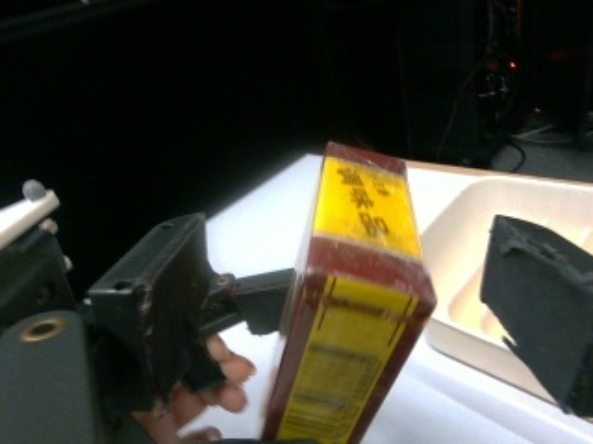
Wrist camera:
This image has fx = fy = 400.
Ranking the point at x=542, y=78 and the point at x=334, y=398 by distance from the camera, which comes out farther?
Seen from the camera, of the point at x=542, y=78 and the point at x=334, y=398 the further one is the point at x=542, y=78.
Find the distance between the point at x=506, y=74 and the camera. Use centimetres.
The scene depth at the point at x=506, y=74 is 183.9 cm.
Range to the point at x=369, y=272 (centimetres)?
The point at x=369, y=272 has a depth from the camera of 7.1 cm.
The point at x=269, y=239 vs the point at x=221, y=426: how much deeper into the scene is the first (centimetres)?
The distance from the camera to the point at x=269, y=239 exceeds that to the point at x=221, y=426 by 21.9 cm.
Estimate the distance from the camera to the point at x=62, y=298. Use centimetres.
The point at x=62, y=298 has a depth from the camera of 14.9 cm.
What's the 3D distance the point at x=369, y=272 to the point at x=506, y=74 (centimetres)?
Measured point to point, the point at x=369, y=272 and the point at x=506, y=74 are 213.0 cm apart.
